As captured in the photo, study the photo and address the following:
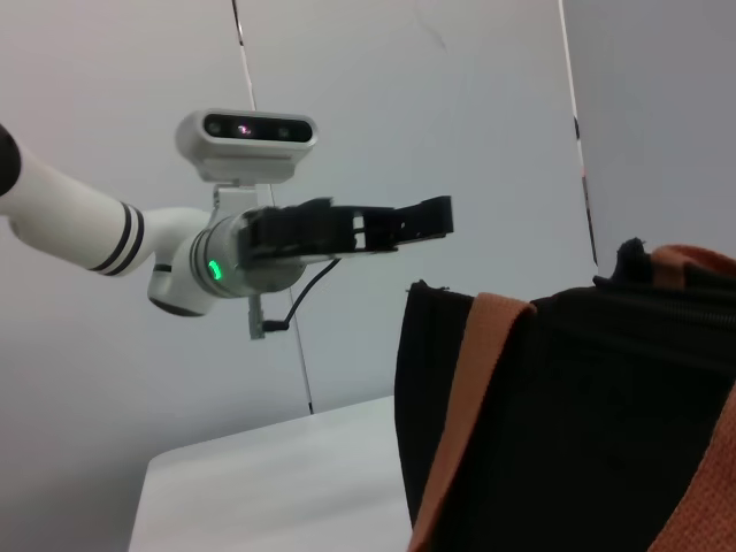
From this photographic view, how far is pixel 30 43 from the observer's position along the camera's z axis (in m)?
0.776

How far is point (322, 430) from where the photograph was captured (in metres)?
0.792

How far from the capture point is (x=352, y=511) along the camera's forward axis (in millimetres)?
581

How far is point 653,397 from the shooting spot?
0.224 meters

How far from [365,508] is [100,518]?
41.6cm

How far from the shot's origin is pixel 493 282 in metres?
0.932

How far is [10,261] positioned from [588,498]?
73.8cm

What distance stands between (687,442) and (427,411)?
123 millimetres

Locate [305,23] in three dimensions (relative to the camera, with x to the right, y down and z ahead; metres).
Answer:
(-0.085, -0.306, 0.843)

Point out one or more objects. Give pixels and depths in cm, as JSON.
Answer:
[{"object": "bag", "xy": [575, 403], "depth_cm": 24.6}]

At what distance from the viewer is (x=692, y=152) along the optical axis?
2.672 feet

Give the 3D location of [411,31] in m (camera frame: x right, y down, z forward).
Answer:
(0.044, -0.307, 0.873)

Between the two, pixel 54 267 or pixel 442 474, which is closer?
pixel 442 474

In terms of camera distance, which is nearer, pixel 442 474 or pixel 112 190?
pixel 442 474

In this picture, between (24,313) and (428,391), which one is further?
(24,313)

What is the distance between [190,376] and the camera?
0.846m

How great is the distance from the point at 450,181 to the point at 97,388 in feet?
1.642

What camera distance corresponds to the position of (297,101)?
84.9 cm
